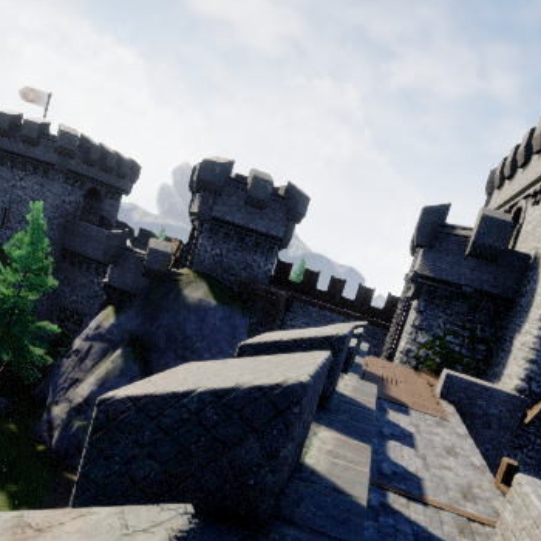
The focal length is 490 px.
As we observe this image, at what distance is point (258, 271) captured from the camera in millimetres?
32784

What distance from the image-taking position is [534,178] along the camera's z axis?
24025 millimetres

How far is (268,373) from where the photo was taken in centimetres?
317

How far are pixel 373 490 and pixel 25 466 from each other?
71.3 ft

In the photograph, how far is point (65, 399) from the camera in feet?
90.4

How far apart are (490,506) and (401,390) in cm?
831

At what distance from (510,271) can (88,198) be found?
131 feet

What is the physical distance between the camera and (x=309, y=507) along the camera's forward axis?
3.29m

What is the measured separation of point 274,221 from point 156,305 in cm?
897

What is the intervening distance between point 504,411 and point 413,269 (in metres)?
9.09

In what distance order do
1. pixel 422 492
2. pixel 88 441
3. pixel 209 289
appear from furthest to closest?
1. pixel 209 289
2. pixel 422 492
3. pixel 88 441

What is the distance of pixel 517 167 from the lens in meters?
29.4

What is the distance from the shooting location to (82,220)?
162 feet

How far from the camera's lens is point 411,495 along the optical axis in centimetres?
795

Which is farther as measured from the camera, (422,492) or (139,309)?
(139,309)

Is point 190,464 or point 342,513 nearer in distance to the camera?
point 190,464

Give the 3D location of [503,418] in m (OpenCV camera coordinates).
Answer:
(8.47, 5.38, 16.73)

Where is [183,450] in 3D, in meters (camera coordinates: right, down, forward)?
(-0.52, 1.10, 2.94)

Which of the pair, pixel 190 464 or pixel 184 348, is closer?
pixel 190 464

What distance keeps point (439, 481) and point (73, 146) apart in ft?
133

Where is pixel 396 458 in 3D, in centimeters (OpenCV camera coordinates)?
(264, 394, 972)

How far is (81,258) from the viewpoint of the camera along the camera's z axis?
43962mm

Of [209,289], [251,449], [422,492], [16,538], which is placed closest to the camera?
[16,538]
